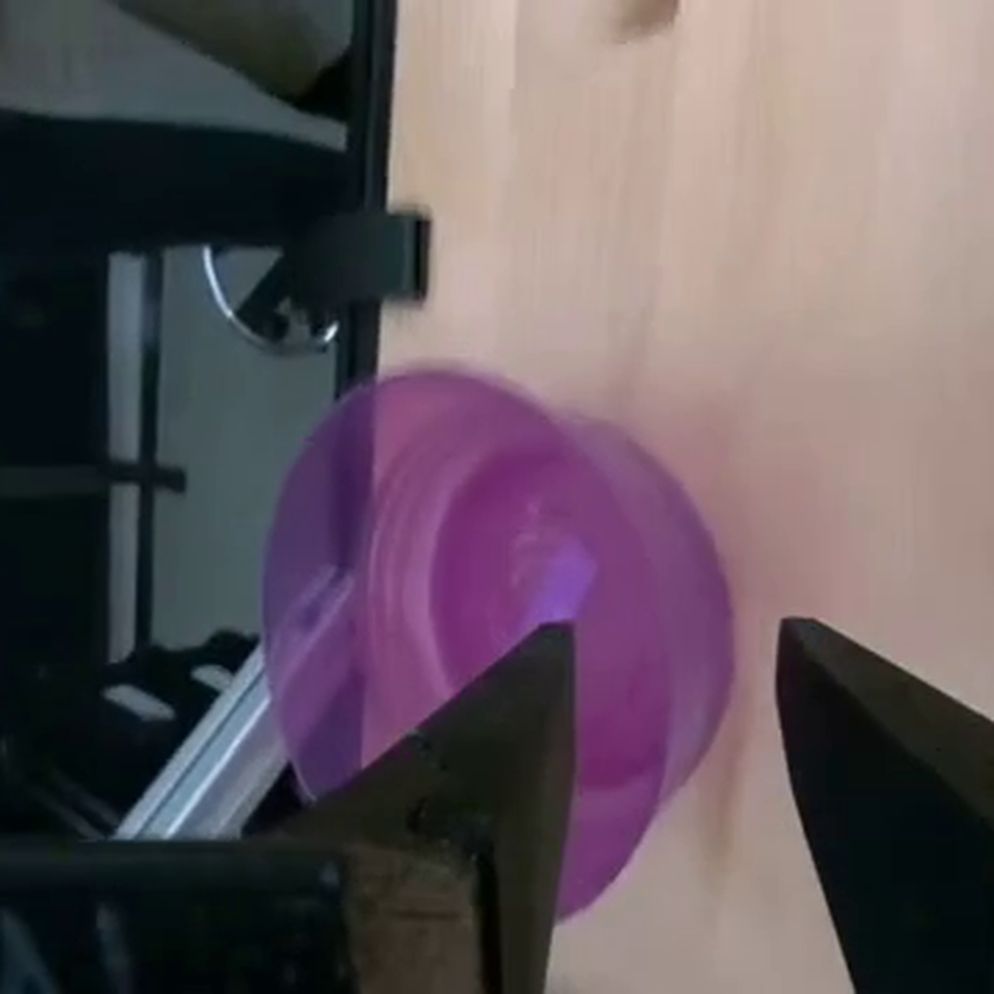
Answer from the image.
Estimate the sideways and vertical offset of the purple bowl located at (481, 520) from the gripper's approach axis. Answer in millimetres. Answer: left by 38 millimeters and down by 32 millimeters
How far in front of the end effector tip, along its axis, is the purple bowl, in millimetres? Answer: 123 millimeters
